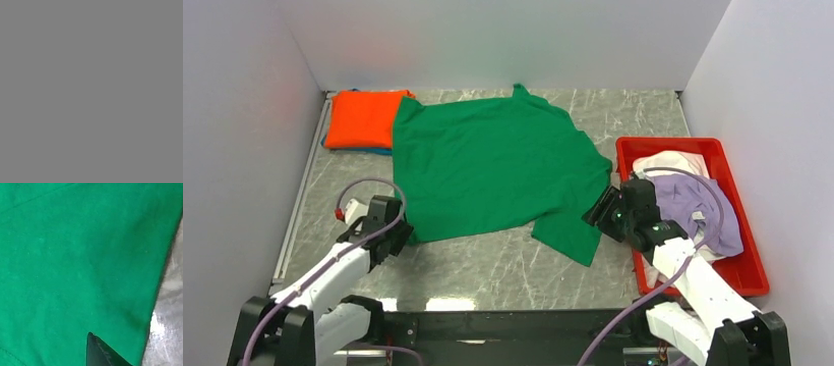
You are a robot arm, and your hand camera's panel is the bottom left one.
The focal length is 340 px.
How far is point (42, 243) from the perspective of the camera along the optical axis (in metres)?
0.207

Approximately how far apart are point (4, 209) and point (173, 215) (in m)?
0.101

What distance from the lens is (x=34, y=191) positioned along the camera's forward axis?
7.94 inches

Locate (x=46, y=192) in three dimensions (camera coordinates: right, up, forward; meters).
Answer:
(-0.026, 0.047, 0.199)

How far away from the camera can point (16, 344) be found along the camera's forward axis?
0.231 m

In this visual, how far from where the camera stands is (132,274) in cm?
19.1

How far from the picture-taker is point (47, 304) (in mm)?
215

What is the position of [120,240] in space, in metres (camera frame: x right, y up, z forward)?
(0.015, 0.018, 0.189)

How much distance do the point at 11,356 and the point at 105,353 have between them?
137 millimetres

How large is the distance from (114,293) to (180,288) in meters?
0.035

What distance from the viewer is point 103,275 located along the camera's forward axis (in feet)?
0.646

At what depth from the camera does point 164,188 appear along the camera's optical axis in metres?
0.176

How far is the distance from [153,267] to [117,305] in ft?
0.097

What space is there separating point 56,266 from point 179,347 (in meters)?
0.084

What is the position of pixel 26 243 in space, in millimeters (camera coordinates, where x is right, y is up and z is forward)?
(-41, 19, 211)

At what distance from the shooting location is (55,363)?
22.2cm

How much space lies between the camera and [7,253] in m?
0.218

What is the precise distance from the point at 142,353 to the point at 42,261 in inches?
3.16
